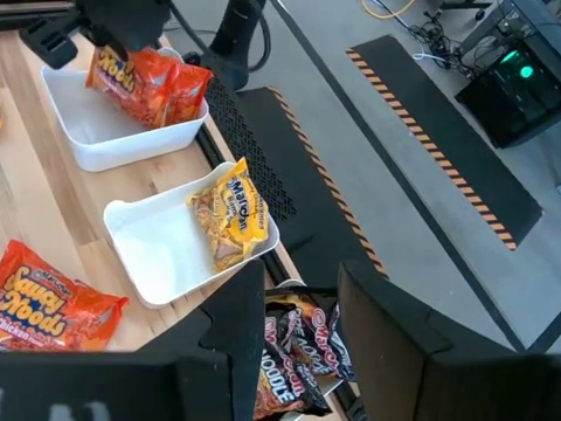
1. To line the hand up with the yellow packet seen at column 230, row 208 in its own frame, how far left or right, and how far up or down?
6.2cm left, then 11.4cm down.
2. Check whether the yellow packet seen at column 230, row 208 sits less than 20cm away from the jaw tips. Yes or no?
No.
